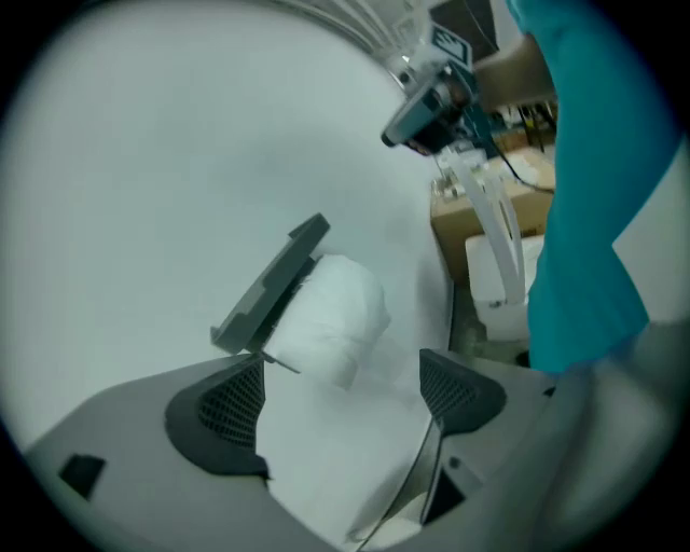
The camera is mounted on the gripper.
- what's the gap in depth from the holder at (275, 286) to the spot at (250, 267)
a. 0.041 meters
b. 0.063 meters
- b
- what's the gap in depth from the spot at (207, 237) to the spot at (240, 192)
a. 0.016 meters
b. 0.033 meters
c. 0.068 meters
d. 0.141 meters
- b
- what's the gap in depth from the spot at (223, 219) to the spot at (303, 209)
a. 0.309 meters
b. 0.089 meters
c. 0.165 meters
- b
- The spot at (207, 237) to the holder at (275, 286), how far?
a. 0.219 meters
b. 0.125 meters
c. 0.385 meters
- b
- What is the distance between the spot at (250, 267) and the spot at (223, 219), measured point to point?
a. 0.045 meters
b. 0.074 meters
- b
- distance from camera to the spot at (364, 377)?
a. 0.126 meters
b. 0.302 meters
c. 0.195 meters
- b
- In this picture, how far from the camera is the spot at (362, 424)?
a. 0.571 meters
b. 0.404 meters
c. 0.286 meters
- c
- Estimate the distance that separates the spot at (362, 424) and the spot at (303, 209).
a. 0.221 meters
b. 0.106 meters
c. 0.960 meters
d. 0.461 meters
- d
